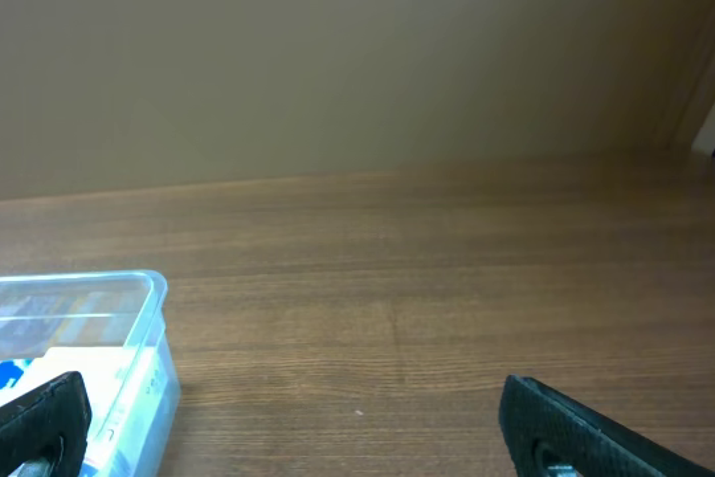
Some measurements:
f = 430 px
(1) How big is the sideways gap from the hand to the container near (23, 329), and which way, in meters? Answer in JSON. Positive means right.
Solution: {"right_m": -0.207}
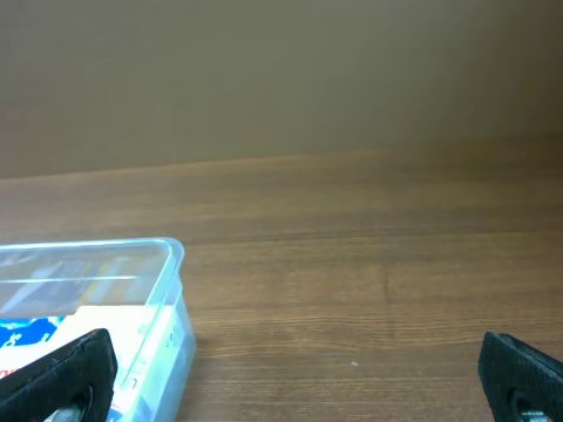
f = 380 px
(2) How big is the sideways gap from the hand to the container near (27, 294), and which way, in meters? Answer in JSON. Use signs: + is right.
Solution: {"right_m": -0.233}
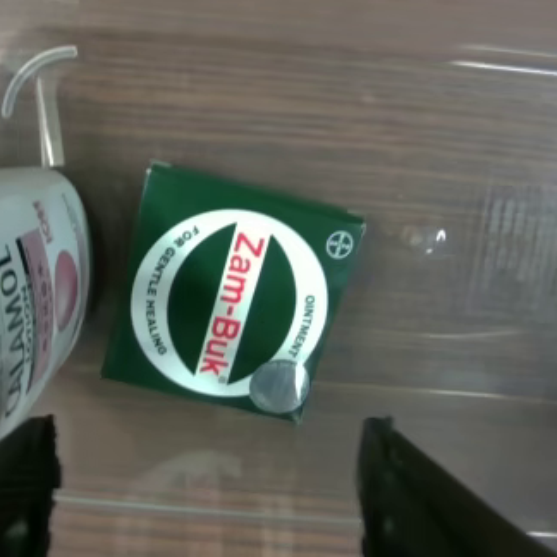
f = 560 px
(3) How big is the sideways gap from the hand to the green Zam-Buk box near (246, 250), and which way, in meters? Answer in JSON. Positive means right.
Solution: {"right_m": 0.011}
